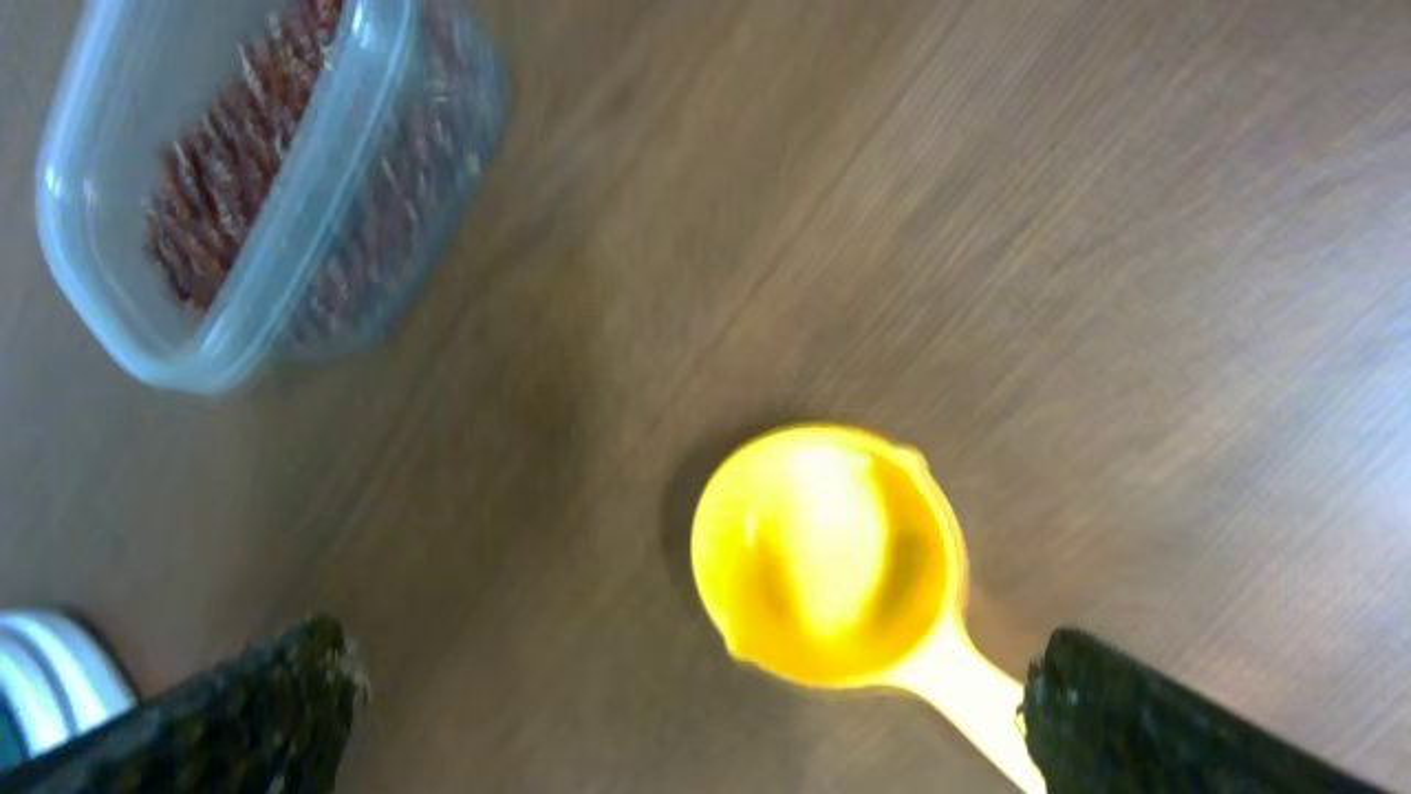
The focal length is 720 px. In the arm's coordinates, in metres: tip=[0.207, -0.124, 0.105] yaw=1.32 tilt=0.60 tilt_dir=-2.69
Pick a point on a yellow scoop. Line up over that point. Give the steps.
Yellow scoop: at (825, 532)
Spot straight below the gripper: (866, 528)
Offset right in the image: about -0.012 m
Offset up in the image: about -0.002 m
Image right, in the arm's axes = (cos(yaw), sin(yaw)) = (cos(1.32), sin(1.32)) = (0.248, 0.969)
Image up, in the arm's axes = (-sin(yaw), cos(yaw)) = (-0.969, 0.248)
Move = offset right * image right + offset up * image up = -0.012 * (0.248, 0.969) + (-0.002) * (-0.969, 0.248) = (-0.001, -0.012) m
Goal = tip + move = (0.207, -0.124) + (-0.001, -0.012) = (0.206, -0.136) m
Distance to move = sqrt((-0.001)^2 + (-0.012)^2) = 0.012 m
Lined up to begin with (within 0.02 m)? 0.012 < 0.02, so yes
